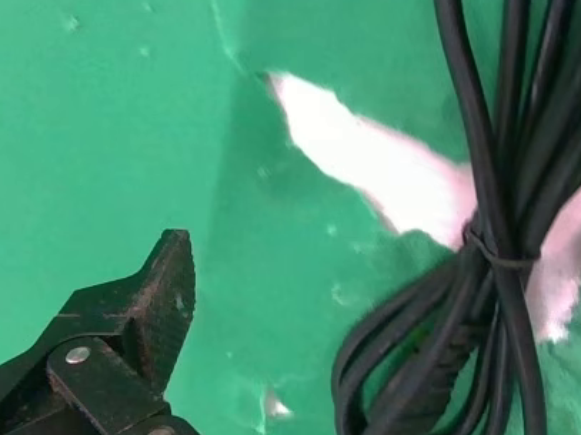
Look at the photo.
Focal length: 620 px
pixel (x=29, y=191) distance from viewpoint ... 26 centimetres
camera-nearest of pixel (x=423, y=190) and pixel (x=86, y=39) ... pixel (x=423, y=190)
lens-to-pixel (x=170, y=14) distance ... 20 centimetres
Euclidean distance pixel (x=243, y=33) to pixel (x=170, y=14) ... 3 centimetres
